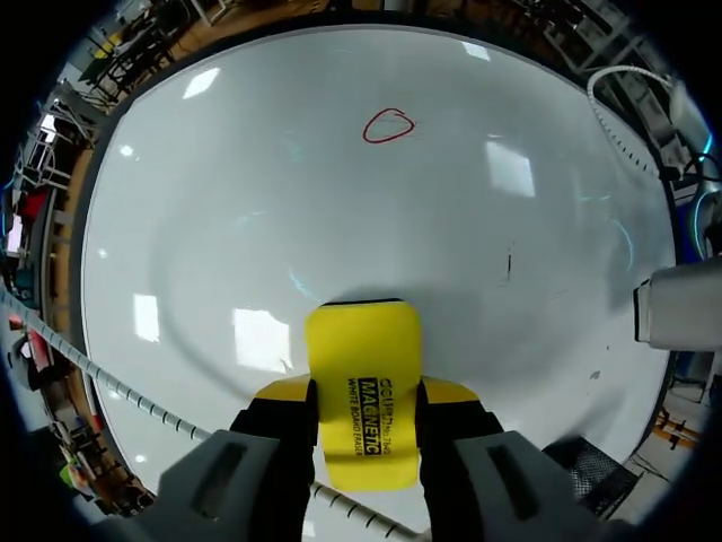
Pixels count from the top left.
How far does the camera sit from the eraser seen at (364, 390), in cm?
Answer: 9.1
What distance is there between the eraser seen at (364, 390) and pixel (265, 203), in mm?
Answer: 113
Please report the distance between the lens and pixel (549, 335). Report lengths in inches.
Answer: 4.7
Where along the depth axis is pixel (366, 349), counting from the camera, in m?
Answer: 0.093
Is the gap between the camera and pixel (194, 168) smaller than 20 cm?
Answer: yes
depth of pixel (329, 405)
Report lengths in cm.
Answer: 9.0
